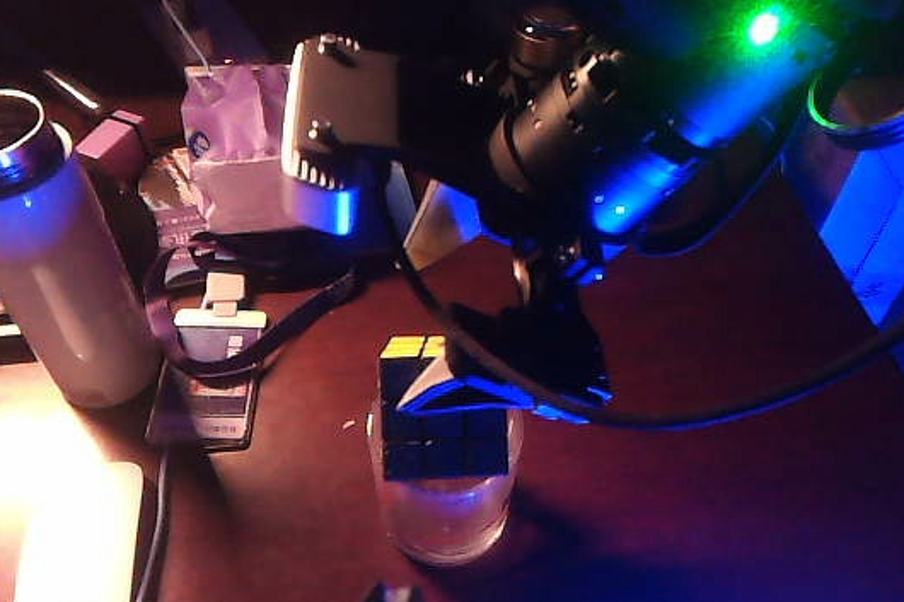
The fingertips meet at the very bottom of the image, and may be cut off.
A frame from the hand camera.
The tall bottle located at <5, 176> is located 348 mm from the end effector's fingertips.
The straight-line distance between the gripper tips and the white mouse located at <74, 577> is 391 mm.
